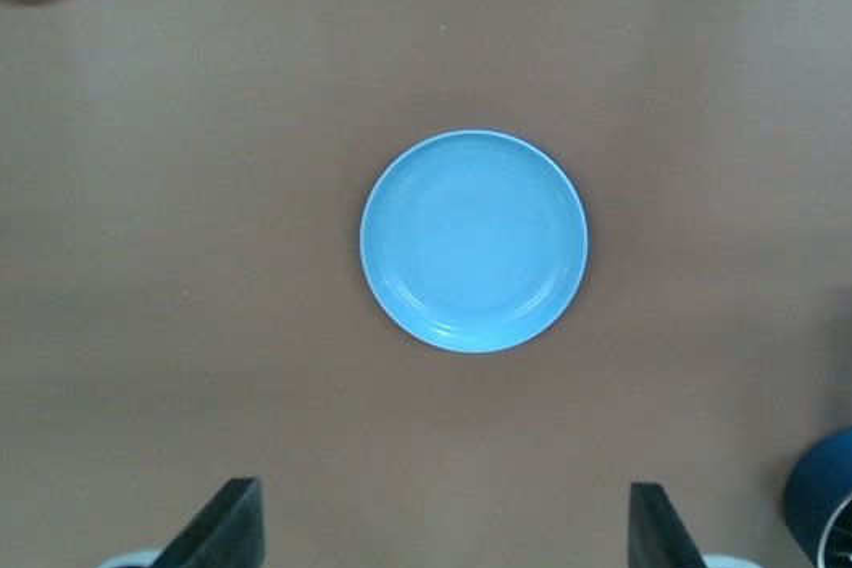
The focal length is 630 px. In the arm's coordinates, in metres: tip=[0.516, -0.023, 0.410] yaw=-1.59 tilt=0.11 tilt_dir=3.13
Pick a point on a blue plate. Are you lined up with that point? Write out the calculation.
Blue plate: at (475, 242)
Going straight down, the gripper lands at: (475, 235)
Offset right in the image ≈ -0.001 m
Offset up in the image ≈ -0.007 m
Image right, in the arm's axes = (cos(yaw), sin(yaw)) = (cos(-1.59), sin(-1.59)) = (-0.019, -1.000)
Image up, in the arm's axes = (-sin(yaw), cos(yaw)) = (1.000, -0.019)
Move = offset right × image right + offset up × image up = -0.001 × (-0.019, -1.000) + (-0.007) × (1.000, -0.019) = (-0.007, 0.001) m
New position = tip + move = (0.516, -0.023) + (-0.007, 0.001) = (0.509, -0.022) m
Length of the move = √((-0.007)² + 0.001²) = 0.007 m
Lined up (within 0.02 m)? 0.007 < 0.02, so yes
